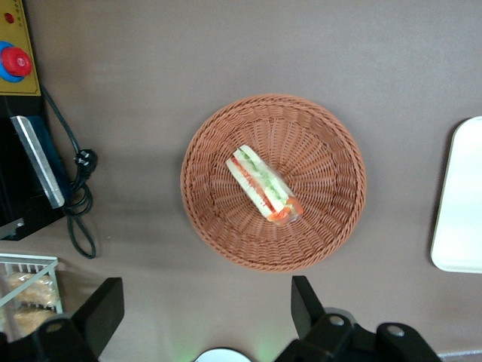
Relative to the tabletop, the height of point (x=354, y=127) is 0.000 m.
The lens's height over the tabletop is 0.501 m.
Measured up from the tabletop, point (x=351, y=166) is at 0.045 m.
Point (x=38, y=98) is 0.021 m above the tabletop.
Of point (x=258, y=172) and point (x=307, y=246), point (x=307, y=246) is lower.
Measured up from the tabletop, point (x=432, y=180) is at 0.000 m.
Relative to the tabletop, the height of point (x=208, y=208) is 0.029 m.
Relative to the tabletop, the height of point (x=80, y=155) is 0.026 m.
